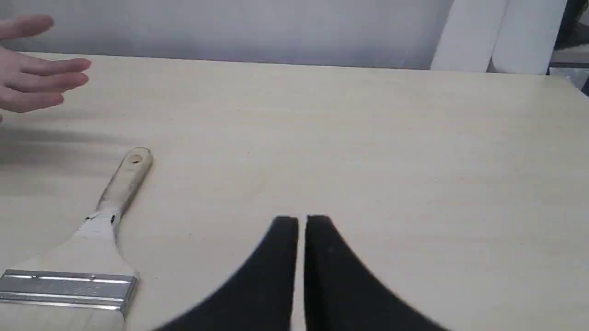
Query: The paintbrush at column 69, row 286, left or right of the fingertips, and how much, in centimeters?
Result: Roughly 16.5 centimeters to the left for the paintbrush at column 69, row 286.
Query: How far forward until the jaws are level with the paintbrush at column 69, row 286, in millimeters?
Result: The paintbrush at column 69, row 286 is 137 millimeters ahead.
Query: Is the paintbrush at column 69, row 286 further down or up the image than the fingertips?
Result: The paintbrush at column 69, row 286 is further down in the image.
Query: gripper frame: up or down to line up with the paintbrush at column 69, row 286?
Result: To aim directly at the paintbrush at column 69, row 286, the end effector must shift, in its own frame, down.
